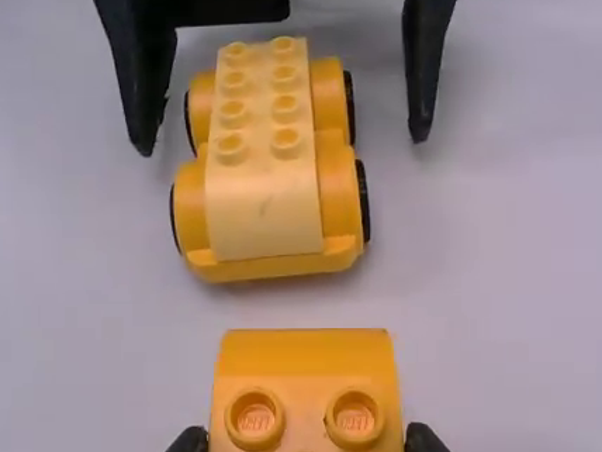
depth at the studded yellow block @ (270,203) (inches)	6.1
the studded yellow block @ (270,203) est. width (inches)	2.1
